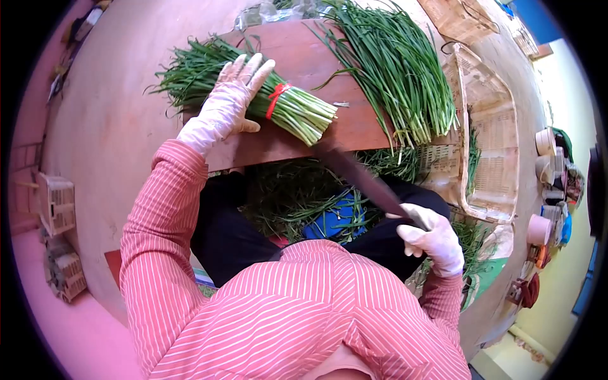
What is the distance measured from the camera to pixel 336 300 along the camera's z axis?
0.194 meters

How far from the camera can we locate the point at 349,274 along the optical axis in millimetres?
231

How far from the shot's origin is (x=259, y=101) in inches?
13.52

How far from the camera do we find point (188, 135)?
9.28 inches

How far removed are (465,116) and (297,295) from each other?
2.192 feet

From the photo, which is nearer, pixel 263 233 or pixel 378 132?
pixel 378 132

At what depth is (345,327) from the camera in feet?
0.502

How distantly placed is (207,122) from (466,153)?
659mm

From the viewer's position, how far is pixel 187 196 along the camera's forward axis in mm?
261

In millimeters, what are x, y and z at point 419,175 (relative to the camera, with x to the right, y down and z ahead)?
(503, -75, 760)

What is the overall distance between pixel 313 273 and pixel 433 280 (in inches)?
9.57

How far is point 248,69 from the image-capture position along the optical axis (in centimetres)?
27.8

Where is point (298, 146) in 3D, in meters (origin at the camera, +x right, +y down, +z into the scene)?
(-0.017, -0.103, 0.425)

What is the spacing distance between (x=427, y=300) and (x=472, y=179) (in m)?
0.877

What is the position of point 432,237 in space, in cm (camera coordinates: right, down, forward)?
(19.4, 6.9, 24.8)

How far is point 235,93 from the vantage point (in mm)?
279

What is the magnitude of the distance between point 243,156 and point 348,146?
9.42 inches

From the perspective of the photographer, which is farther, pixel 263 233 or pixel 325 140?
pixel 263 233

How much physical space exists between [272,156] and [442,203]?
0.388 meters

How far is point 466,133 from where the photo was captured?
1.412 ft
